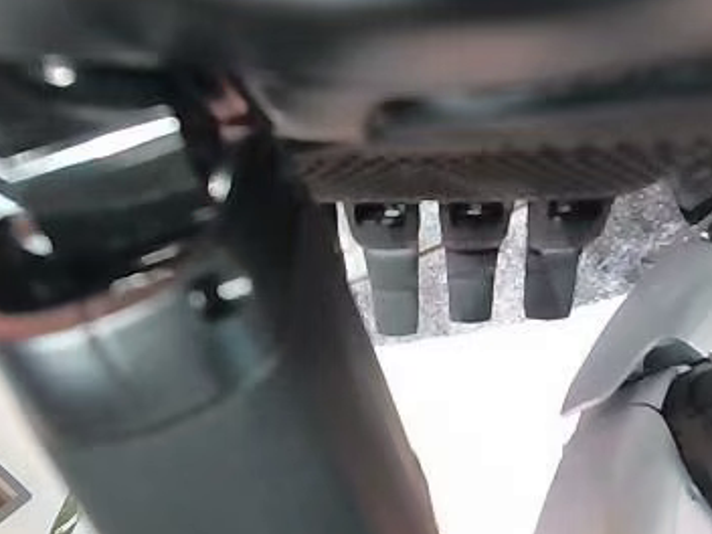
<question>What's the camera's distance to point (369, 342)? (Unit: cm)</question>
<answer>7 cm.</answer>
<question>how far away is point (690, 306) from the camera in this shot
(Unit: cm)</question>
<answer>Roughly 32 cm from the viewpoint.</answer>
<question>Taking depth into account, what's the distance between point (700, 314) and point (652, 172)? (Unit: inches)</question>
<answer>11 in or so.</answer>
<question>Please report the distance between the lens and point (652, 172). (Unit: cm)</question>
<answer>I'd say 7 cm.</answer>
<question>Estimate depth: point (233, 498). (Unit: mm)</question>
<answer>60 mm, roughly.</answer>
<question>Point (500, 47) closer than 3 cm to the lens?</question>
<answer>nope</answer>
